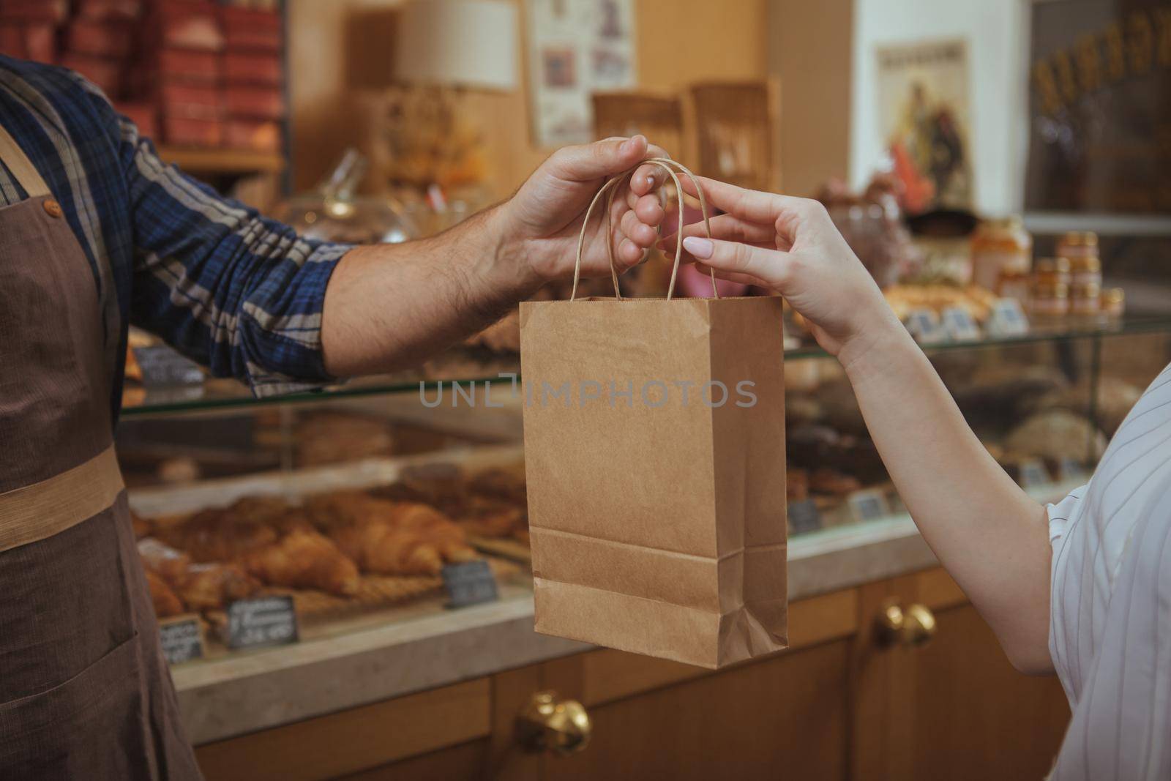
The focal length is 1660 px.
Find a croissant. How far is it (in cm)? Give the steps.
Location: (389, 533)
Opposite edges: (307, 509), (472, 556)
Size in the image = sqrt((472 - 307)^2 + (556 - 509)^2) = 172 px
Actual size: about 15.6 cm
Depth = focal length * actual size / size in the image = 1660 * 15.6 / 172 = 150.6 cm
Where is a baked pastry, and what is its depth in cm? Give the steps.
Location: (266, 546)
Opposite edges: (167, 529), (357, 572)
Size in the image = sqrt((357 - 167)^2 + (572 - 529)^2) = 195 px
Actual size: about 17.2 cm
Depth = focal length * actual size / size in the image = 1660 * 17.2 / 195 = 146.4 cm
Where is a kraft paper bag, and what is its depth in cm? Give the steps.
Location: (659, 472)
Opposite edges: (620, 177), (679, 658)
Size in the image = sqrt((679 - 620)^2 + (658 - 177)^2) = 485 px
Actual size: about 29.7 cm
Depth = focal length * actual size / size in the image = 1660 * 29.7 / 485 = 101.7 cm
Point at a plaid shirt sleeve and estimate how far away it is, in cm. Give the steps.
Location: (222, 277)
Opposite edges: (103, 99), (319, 384)
Size in the image = sqrt((319 - 103)^2 + (384 - 99)^2) = 358 px
Actual size: about 26.2 cm
Depth = focal length * actual size / size in the image = 1660 * 26.2 / 358 = 121.5 cm
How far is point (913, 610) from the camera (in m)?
1.663
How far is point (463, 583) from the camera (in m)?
1.429
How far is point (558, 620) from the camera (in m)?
1.054
